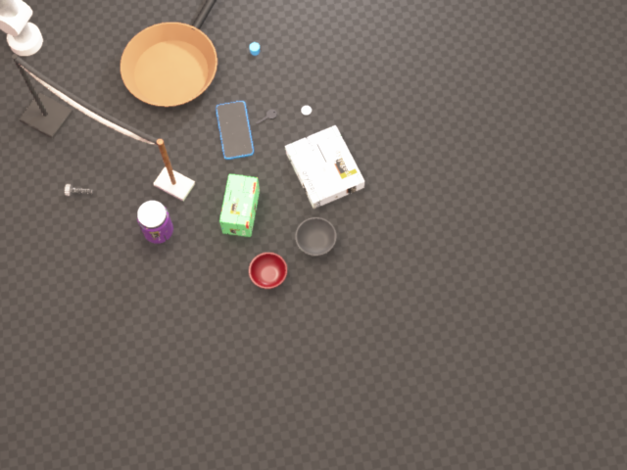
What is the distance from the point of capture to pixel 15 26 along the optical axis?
8.494 feet

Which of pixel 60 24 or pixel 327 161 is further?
pixel 60 24

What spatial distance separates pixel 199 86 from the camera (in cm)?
266.1

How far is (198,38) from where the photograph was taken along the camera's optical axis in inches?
105.77

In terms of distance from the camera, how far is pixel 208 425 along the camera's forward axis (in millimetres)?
2343

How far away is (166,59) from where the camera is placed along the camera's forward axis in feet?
8.84

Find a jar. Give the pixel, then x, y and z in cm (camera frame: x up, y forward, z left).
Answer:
(155,221), at (3.0, 242.0, 35.9)

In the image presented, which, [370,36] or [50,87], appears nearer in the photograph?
[50,87]

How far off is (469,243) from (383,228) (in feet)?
0.67

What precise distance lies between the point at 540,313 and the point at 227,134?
2.819 ft

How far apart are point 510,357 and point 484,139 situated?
549 millimetres

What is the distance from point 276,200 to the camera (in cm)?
254.4

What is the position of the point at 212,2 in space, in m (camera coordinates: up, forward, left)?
(0.588, 2.692, 0.256)

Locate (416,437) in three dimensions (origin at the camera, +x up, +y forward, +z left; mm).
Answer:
(-441, 2323, -225)

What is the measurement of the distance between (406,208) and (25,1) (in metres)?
1.14

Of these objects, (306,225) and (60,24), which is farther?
(60,24)

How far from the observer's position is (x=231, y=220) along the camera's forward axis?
8.030ft

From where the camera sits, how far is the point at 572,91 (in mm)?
2636

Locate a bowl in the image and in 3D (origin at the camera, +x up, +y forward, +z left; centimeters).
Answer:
(315, 236), at (-0.3, 250.2, -0.6)
